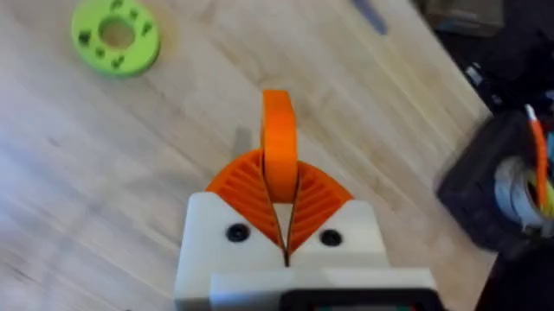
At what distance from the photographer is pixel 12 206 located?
0.335 metres

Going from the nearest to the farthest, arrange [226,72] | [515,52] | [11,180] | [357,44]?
[11,180] < [226,72] < [357,44] < [515,52]

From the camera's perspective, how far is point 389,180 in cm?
53.8

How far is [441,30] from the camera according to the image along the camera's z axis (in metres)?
1.775

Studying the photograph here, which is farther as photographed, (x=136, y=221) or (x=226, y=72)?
(x=226, y=72)

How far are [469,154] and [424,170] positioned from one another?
0.097 meters

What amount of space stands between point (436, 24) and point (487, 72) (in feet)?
1.854

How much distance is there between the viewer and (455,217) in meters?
0.589

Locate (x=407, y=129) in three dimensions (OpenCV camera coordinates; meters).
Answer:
(0.222, -0.038, 0.556)

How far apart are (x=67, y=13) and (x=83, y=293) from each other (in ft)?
1.036

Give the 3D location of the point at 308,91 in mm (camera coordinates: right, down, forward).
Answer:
(42, -90, 477)

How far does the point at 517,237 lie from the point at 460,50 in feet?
5.370

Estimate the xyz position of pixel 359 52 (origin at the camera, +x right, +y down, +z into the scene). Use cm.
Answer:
(12.8, -16.1, 51.5)

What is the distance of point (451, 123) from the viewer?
23.63 inches

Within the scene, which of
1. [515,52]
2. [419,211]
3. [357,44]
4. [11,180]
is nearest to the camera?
[11,180]

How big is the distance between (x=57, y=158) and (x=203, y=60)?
205 millimetres

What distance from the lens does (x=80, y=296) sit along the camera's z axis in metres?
0.357

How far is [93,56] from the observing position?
0.346 metres

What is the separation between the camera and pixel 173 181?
399mm

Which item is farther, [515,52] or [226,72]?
[515,52]

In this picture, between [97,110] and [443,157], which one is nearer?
[97,110]

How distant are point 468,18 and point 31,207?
6.696 ft

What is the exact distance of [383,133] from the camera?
0.533 meters
